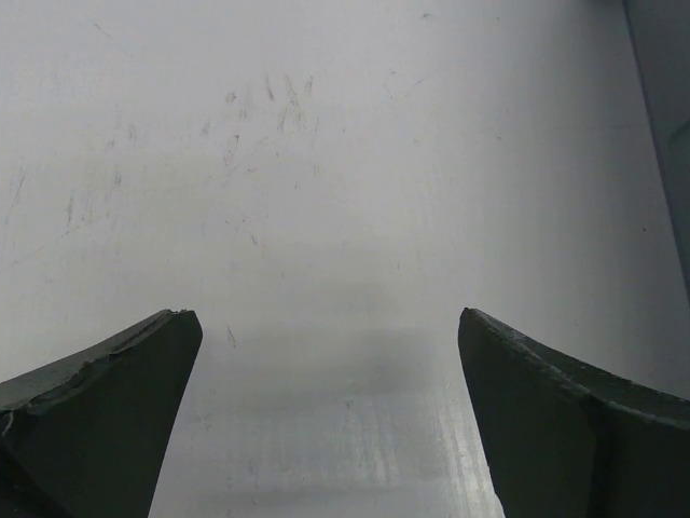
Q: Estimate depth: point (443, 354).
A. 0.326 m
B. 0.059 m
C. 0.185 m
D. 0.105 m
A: C.
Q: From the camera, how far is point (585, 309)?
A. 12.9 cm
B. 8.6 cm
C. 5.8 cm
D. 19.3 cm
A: D.
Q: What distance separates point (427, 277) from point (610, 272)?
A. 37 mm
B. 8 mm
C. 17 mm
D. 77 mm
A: D.
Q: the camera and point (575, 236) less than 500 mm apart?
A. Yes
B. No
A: A.
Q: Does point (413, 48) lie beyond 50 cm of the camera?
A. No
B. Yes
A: A.
